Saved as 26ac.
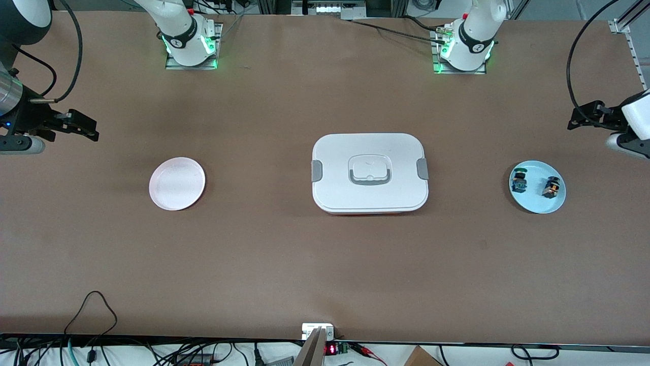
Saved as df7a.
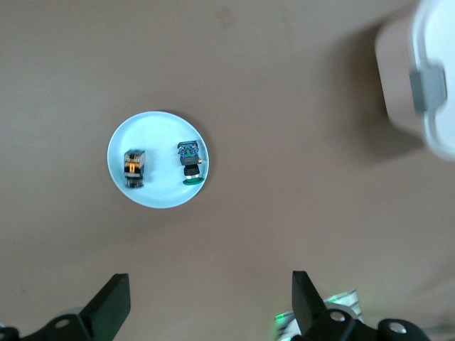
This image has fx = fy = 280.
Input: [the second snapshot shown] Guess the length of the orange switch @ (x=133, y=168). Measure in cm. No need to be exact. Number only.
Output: 7
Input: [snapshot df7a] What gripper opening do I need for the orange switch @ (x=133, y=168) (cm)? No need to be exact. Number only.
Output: 3
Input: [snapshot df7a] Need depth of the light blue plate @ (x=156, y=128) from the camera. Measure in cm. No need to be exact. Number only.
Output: 50
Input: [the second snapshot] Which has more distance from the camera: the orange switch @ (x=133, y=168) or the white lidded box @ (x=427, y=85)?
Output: orange switch
